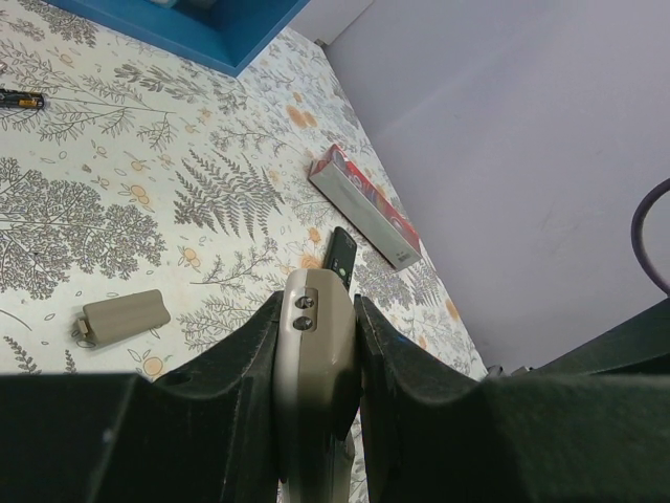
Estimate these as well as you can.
Find the distance between point <612, 138> and the camera. Use inches. Answer in JSON.
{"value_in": 24.9}

From this vantage point, how far off is point <157, 37> in inches? Answer in JSON.
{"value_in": 15.6}

What distance separates point <66, 67> from the camera in inches? Answer in JSON.
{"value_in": 12.0}

